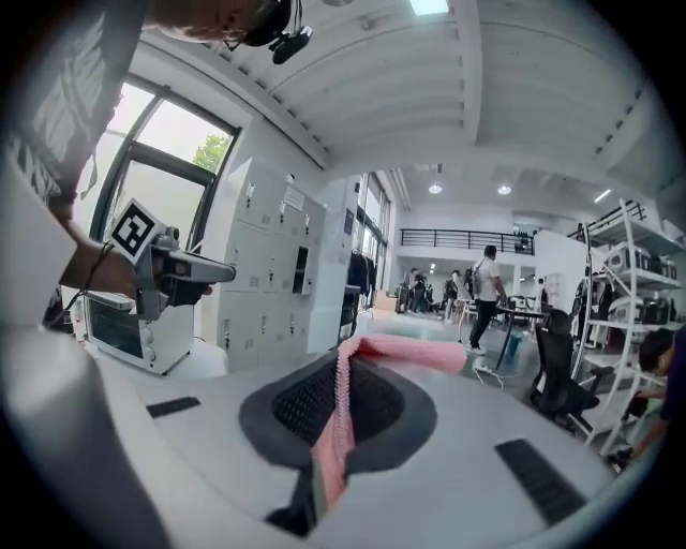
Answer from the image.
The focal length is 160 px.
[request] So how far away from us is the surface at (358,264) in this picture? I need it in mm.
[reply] 3145 mm
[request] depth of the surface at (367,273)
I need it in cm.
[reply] 312.1 cm
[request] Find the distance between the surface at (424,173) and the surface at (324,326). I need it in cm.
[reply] 573.0 cm
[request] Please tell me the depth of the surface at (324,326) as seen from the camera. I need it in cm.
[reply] 168.7 cm
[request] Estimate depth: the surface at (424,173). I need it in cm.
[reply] 461.8 cm
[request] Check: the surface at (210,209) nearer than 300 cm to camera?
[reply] yes
